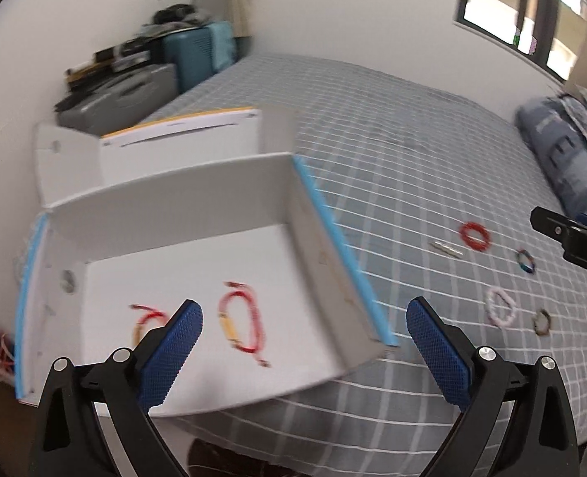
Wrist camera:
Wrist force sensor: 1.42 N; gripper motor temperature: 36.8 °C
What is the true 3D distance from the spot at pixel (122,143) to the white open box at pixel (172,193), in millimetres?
274 millimeters.
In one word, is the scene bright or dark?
Bright
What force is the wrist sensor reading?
1.42 N
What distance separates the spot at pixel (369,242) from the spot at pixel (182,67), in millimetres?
946 millimeters.
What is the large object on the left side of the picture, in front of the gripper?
An open white box
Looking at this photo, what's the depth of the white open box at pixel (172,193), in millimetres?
268 millimeters.
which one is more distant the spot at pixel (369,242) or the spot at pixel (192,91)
The spot at pixel (192,91).
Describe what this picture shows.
Two black gripper jaws with blue pads reach over a bed with a grey and white checked cover, where an open white box holds a couple of reddish bands and several small rings lie to the right.
